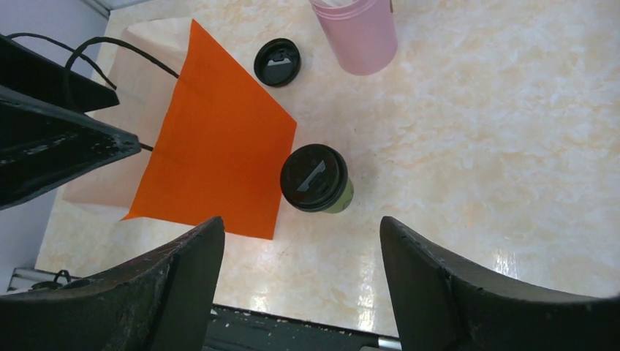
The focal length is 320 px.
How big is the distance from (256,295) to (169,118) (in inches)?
12.67

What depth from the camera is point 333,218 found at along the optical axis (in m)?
0.498

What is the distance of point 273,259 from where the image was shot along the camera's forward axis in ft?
1.693

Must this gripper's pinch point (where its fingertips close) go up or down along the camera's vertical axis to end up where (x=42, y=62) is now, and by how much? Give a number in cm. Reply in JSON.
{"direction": "up", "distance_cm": 10.4}

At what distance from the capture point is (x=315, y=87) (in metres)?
0.574

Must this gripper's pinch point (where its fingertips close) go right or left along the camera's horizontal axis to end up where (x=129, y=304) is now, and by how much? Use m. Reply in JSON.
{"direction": "left", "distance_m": 0.036}

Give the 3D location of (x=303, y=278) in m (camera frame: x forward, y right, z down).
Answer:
(0.490, -0.011, 0.156)

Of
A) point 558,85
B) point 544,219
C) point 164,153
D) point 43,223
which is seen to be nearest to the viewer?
point 164,153

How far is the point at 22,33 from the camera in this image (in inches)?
29.25

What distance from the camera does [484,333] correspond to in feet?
0.206

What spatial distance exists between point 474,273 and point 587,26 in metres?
0.552

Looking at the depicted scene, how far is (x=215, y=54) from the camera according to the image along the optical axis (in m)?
0.357

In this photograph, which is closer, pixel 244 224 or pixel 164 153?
pixel 164 153

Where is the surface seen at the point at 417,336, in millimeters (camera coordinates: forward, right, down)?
(100, 34, 51)

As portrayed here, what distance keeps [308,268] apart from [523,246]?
29.4 cm

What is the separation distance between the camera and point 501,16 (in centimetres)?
48.7

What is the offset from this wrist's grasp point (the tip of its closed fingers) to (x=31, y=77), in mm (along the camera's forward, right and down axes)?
(78, -199, -93)

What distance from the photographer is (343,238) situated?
48.4 centimetres

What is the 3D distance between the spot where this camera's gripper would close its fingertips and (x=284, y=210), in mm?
386

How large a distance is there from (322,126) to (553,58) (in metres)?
0.351

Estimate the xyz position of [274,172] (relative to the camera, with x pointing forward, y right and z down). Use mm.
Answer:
(513, -58, -9)

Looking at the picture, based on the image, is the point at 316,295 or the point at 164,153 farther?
the point at 316,295

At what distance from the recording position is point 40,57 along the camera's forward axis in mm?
227

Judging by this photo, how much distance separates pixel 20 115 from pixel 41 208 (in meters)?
0.816

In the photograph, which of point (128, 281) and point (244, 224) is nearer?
point (128, 281)

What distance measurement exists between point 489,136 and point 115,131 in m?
0.455

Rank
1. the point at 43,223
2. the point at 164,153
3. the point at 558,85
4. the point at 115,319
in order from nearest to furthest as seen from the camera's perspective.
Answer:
the point at 115,319 < the point at 164,153 < the point at 558,85 < the point at 43,223
